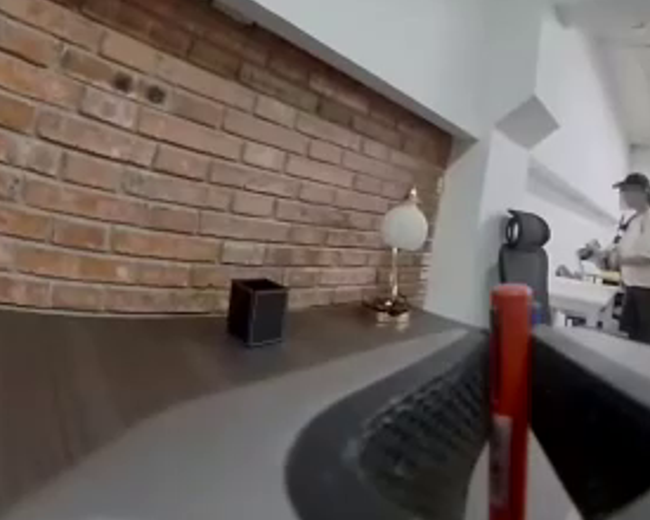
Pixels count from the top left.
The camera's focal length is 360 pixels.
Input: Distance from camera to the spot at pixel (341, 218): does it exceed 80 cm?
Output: yes
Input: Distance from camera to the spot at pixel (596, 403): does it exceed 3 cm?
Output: yes
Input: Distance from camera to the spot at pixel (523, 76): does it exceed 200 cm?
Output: no
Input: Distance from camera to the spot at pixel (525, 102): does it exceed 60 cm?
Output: yes
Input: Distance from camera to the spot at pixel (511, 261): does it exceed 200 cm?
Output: no
